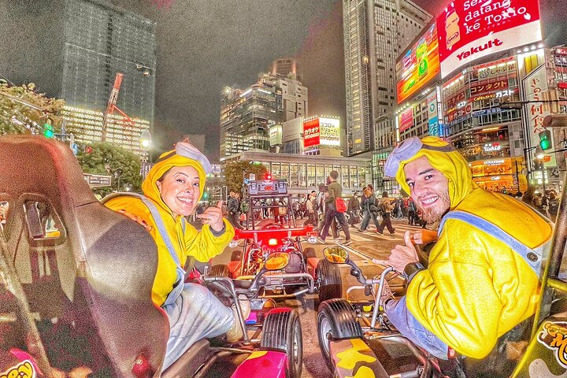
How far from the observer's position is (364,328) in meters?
2.25

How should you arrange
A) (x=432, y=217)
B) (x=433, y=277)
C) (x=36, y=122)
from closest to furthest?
(x=433, y=277)
(x=432, y=217)
(x=36, y=122)

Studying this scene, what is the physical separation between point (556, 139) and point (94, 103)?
7332cm

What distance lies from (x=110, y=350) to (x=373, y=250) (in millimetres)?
8549

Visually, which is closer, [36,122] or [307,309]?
[307,309]

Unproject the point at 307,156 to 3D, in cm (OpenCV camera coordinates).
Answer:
(568, -773, 6159)

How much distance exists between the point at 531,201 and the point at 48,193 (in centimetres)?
1326

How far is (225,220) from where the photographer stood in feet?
8.82

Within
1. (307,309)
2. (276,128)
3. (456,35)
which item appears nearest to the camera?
(307,309)

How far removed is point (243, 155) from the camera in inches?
2216

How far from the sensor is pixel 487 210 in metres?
1.23

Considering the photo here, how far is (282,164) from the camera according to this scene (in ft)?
196

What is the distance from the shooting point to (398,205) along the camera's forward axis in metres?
22.2

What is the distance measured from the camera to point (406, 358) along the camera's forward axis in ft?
9.12

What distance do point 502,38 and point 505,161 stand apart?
78.5ft

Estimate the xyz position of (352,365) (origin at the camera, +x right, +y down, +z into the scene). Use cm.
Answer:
(43, 110, 162)

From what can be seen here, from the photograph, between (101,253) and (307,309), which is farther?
(307,309)

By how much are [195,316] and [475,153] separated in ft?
180

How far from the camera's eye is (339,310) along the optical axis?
2.24 meters

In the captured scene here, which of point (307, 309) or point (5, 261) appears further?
point (307, 309)

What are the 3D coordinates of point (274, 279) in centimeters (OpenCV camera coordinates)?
(-11, 114, 327)

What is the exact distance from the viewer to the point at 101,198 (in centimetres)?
148

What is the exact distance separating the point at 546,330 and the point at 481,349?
0.24 m
